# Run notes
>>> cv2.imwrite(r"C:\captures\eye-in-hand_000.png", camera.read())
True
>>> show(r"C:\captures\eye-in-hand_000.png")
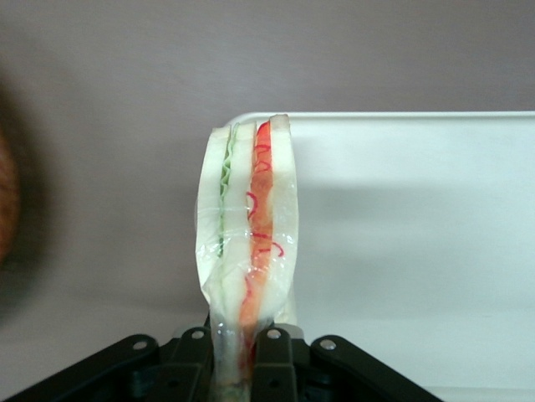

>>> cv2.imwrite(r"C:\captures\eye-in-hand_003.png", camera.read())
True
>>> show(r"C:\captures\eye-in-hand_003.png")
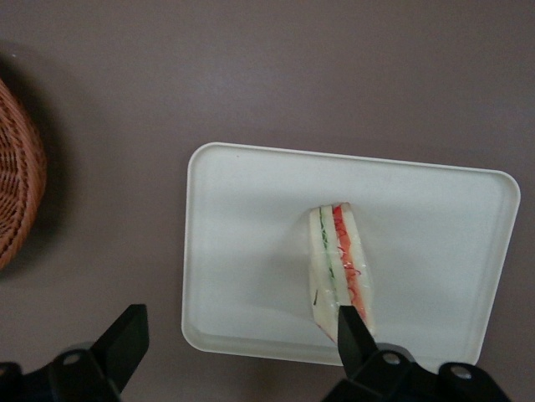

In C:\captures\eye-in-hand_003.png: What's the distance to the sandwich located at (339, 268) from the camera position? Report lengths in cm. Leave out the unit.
33.6

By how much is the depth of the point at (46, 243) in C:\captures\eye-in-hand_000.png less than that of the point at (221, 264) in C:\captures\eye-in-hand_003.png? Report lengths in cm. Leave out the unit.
11.7

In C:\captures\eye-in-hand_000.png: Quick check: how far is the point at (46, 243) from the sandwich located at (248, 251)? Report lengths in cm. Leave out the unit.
23.4

